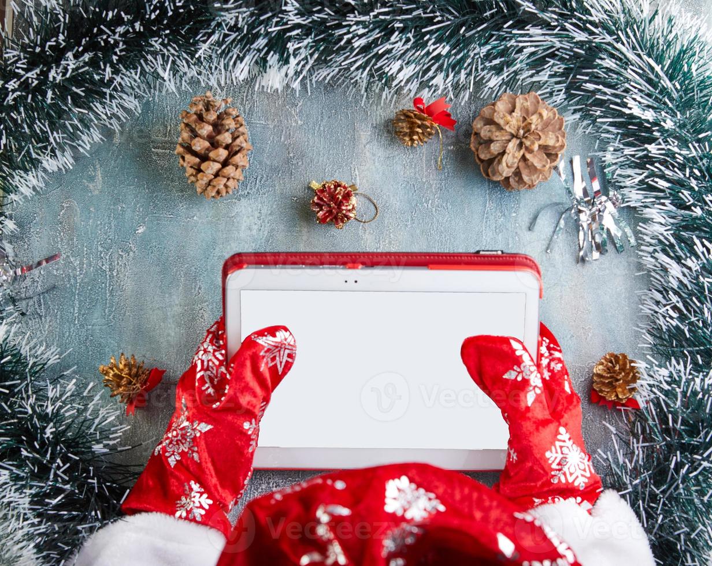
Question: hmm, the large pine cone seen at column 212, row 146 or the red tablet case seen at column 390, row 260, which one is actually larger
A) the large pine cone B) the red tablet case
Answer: B)

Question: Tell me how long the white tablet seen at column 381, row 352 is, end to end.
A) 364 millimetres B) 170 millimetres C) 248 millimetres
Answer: C)

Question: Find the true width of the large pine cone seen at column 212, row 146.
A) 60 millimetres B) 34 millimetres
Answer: A)

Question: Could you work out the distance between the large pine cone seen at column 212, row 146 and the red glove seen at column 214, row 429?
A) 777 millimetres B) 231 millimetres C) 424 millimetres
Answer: B)

